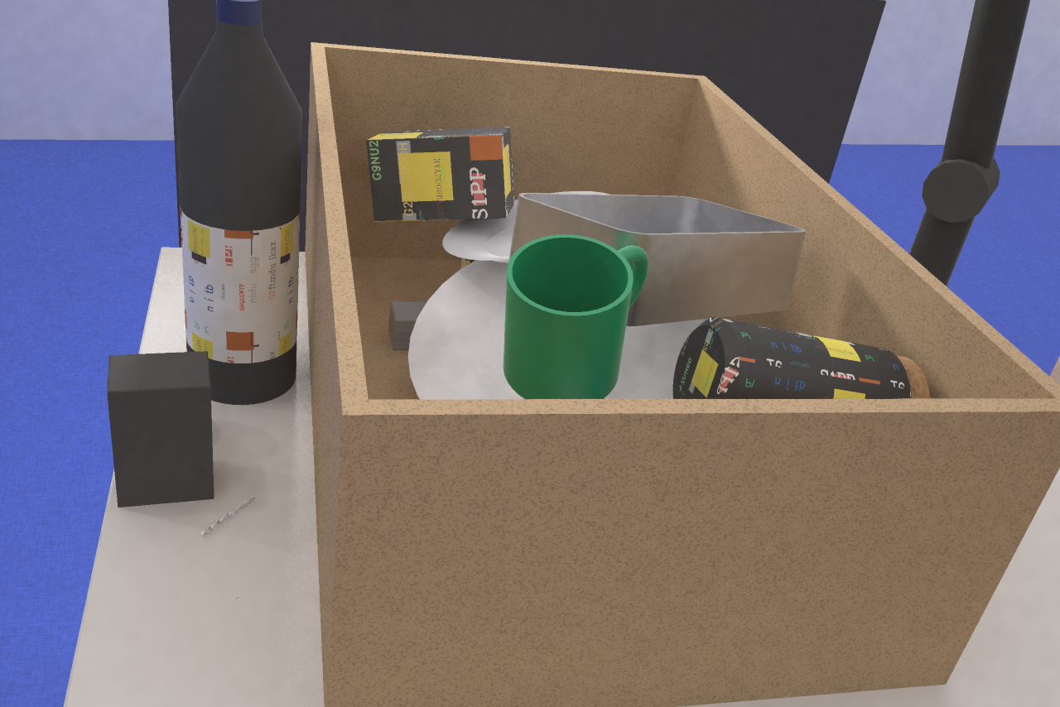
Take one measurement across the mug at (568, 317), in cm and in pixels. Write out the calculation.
Real size ≈ 7.1 cm
Edges: (505, 315), (626, 319)
Size in the image = √((626 - 505)² + (319 - 315)²) = 121 px
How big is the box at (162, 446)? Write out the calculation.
Real size ≈ 10.5 cm
Edges: (156, 353), (167, 502)
Size in the image = √((167 - 156)² + (502 - 353)²) = 149 px
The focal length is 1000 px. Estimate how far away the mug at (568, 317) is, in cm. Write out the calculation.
Distance = focal length · real size / size in the image = 1000 · 7.1 / 121 = 58.7 cm
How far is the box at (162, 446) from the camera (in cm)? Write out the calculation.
Distance = focal length · real size / size in the image = 1000 · 10.5 / 149 = 70.5 cm
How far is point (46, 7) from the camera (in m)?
3.140
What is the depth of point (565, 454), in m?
0.481
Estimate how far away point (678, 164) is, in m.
1.068
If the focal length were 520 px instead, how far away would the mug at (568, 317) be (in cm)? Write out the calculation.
Distance = focal length · real size / size in the image = 520 · 7.1 / 121 = 30.5 cm
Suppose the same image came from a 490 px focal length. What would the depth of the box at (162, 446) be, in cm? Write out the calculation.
Distance = focal length · real size / size in the image = 490 · 10.5 / 149 = 34.5 cm
